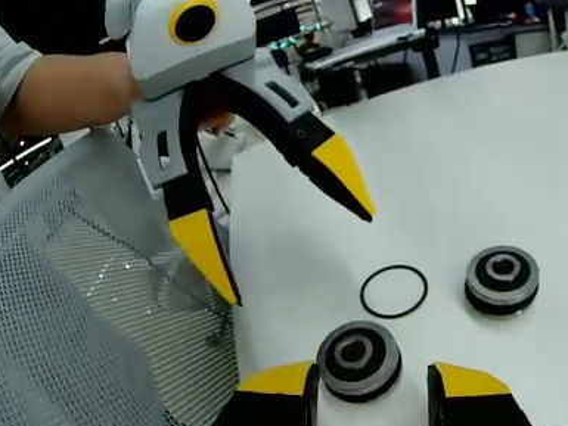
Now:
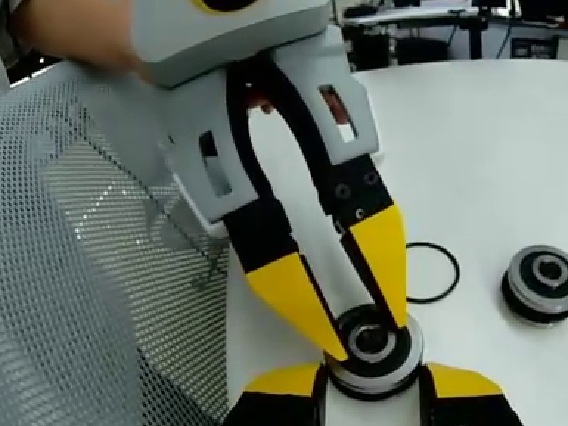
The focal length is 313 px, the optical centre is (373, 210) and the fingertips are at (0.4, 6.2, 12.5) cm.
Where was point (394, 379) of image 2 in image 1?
[377, 381]
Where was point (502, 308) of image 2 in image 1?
[468, 309]
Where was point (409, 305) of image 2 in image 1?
[382, 320]
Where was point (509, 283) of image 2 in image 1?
[469, 286]
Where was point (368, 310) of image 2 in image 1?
[348, 329]
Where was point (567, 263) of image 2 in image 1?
[519, 256]
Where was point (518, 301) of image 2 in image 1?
[479, 300]
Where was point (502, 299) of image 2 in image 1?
[466, 301]
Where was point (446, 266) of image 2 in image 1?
[414, 281]
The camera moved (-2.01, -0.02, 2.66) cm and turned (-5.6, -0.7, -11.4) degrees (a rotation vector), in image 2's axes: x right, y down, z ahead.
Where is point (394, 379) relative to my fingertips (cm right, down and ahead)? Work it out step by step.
Match in image 1: (377, 381)
Lens distortion: too large to triangulate
Estimated depth ~ 10.6 cm
Right of the camera ~ 0.8 cm
Down from the camera ~ 6.4 cm
Offset = (right, down, depth) - fingertips = (0.8, 6.4, 10.6) - (0.4, 6.2, 12.5) = (0.4, 0.2, -1.9) cm
Between the fingers? yes
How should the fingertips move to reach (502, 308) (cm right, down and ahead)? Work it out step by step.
Match in image 1: (468, 309)
Lens distortion: too large to triangulate
Estimated depth ~ 14.4 cm
Right of the camera ~ 6.5 cm
Down from the camera ~ 5.0 cm
Offset = (right, down, depth) - fingertips = (6.5, 5.0, 14.4) - (0.4, 6.2, 12.5) = (6.1, -1.2, 1.9) cm
Between the fingers? no
